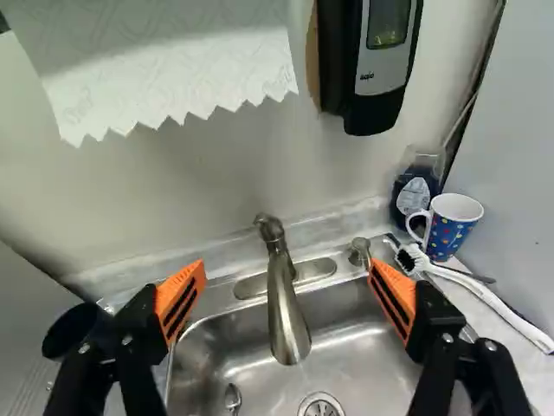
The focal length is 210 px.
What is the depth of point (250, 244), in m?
0.535
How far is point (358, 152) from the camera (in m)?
0.461
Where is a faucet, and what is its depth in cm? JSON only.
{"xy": [289, 334], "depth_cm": 24.1}
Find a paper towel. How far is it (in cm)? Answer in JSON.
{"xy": [119, 64], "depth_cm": 15.9}
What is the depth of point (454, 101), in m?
0.417
